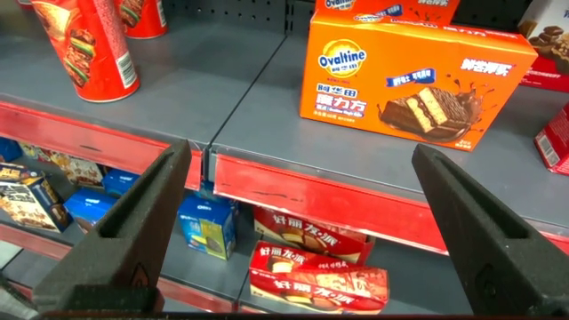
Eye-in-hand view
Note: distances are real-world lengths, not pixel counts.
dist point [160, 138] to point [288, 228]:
41.7 centimeters
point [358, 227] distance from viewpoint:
28.2 centimeters
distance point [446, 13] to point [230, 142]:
33.1 centimeters
